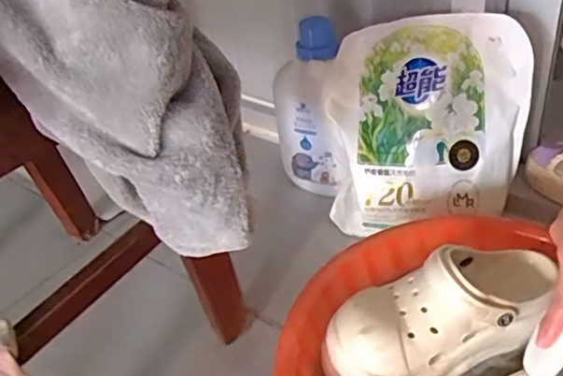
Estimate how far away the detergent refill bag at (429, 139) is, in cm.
75.6
